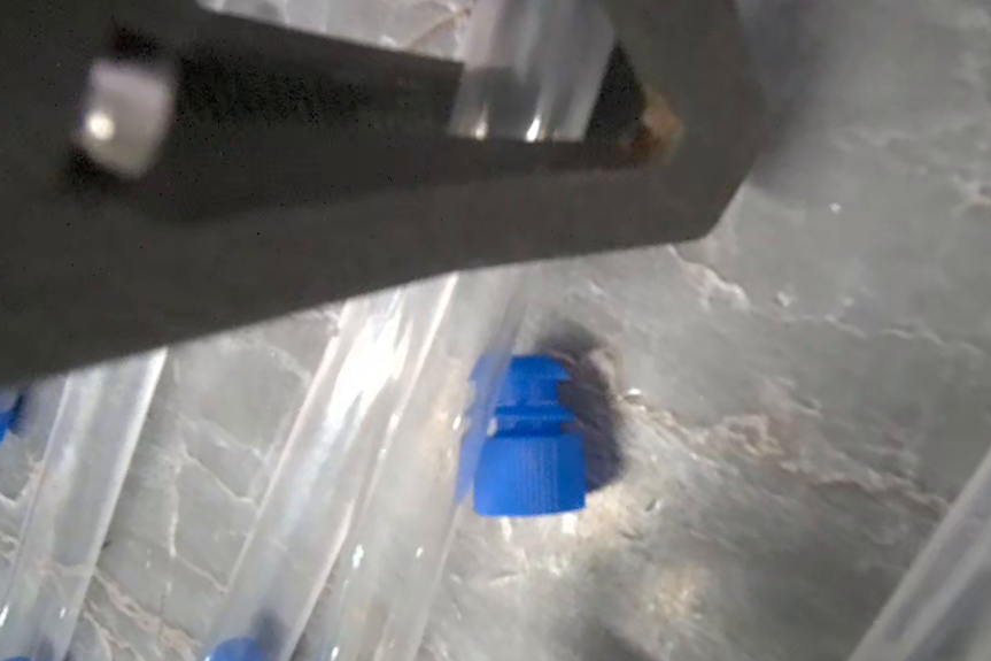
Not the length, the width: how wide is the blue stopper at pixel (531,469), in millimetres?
13 millimetres
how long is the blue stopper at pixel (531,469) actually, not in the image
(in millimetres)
22 millimetres
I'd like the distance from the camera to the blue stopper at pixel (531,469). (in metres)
0.103 metres
